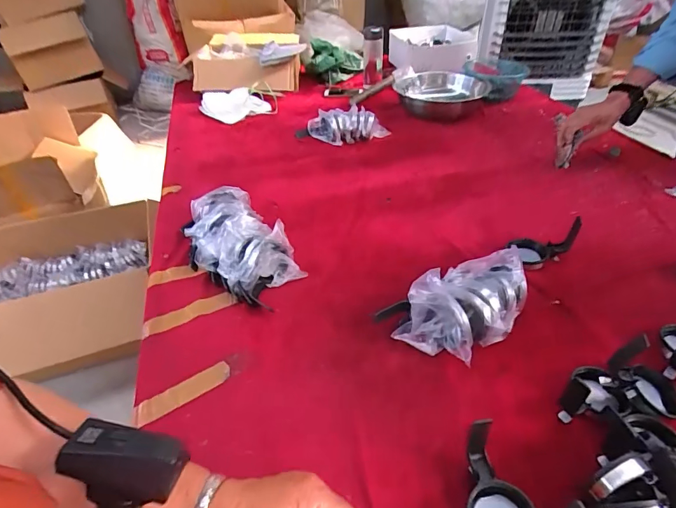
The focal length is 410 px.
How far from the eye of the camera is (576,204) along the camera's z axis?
34.52 inches

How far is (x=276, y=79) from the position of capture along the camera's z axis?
1.45 m

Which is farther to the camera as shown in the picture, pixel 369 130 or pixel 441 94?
pixel 441 94

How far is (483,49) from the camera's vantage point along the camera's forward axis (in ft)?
4.72

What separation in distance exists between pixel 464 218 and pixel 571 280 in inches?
9.18

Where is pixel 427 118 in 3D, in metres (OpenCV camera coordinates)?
(0.265, -0.403, 1.228)

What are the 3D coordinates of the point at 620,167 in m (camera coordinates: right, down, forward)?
(0.667, -0.204, 0.977)

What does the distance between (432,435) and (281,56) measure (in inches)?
55.39

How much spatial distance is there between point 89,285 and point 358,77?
1177mm

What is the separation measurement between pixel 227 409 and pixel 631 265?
72.2cm

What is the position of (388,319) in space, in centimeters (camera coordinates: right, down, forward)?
(7.6, 9.9, 62.2)

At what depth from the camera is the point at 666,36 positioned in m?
0.88

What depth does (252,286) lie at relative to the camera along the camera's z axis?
2.188ft

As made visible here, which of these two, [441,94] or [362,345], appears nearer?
[362,345]

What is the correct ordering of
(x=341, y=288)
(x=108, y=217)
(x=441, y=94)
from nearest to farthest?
(x=341, y=288) < (x=441, y=94) < (x=108, y=217)

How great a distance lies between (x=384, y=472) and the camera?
47.7 centimetres

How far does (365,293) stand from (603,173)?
682 mm

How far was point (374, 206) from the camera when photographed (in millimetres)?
906

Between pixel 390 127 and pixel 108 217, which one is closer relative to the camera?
pixel 390 127

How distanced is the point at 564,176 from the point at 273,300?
2.438 ft

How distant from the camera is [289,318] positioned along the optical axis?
0.65 meters

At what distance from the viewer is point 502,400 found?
1.735 feet

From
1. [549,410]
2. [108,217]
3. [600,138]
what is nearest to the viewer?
[549,410]
